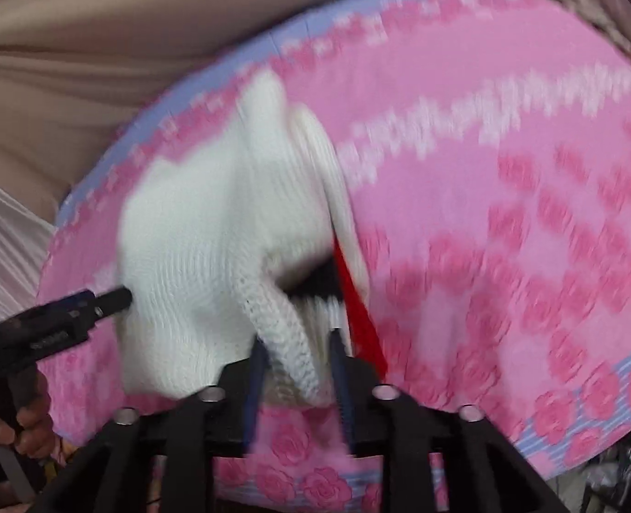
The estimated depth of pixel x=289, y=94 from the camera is 337mm.
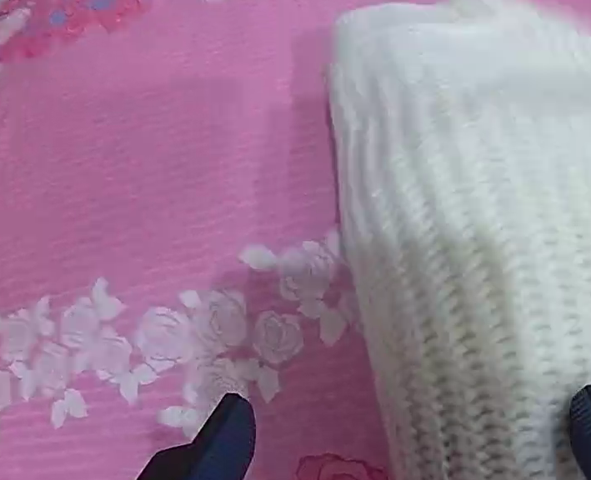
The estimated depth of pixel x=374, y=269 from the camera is 168mm.
